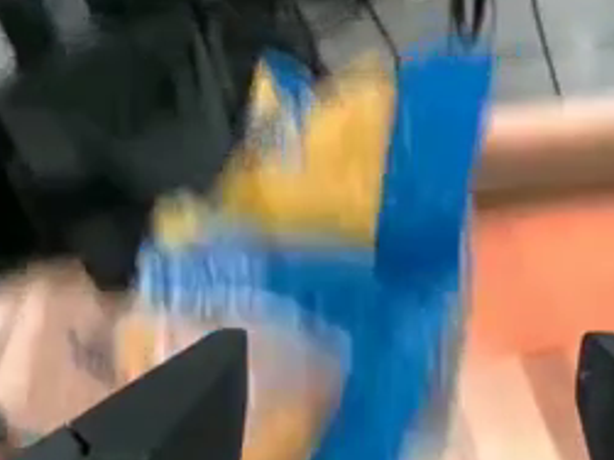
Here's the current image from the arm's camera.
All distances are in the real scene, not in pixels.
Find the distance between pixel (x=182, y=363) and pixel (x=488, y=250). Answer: 0.530 m.
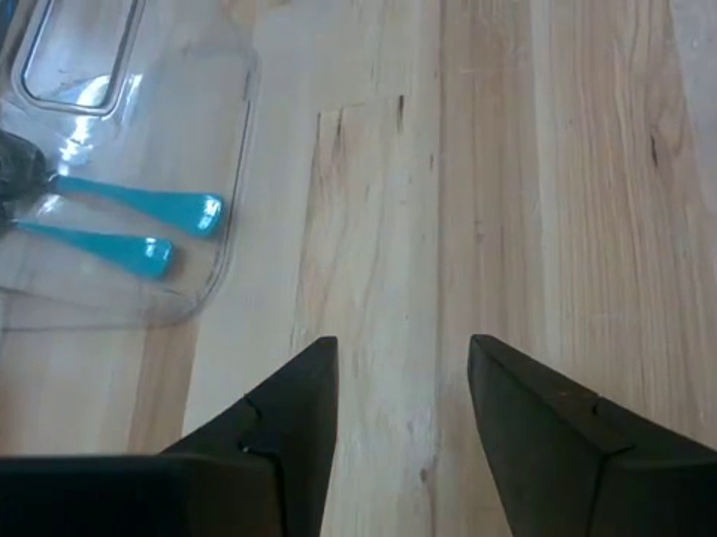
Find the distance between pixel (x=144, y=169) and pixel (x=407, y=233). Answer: 0.149 m.
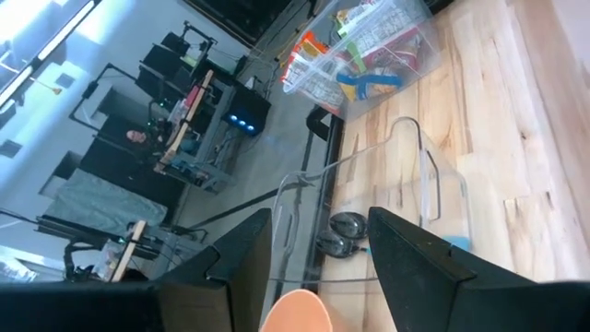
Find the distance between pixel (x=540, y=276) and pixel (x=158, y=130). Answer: 3.775 m.
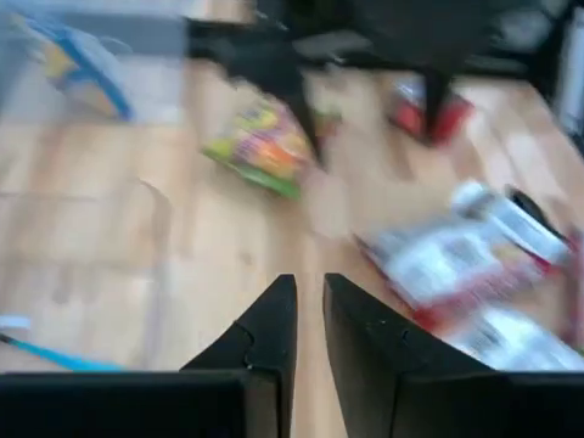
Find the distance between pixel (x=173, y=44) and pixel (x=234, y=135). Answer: 0.114 m.
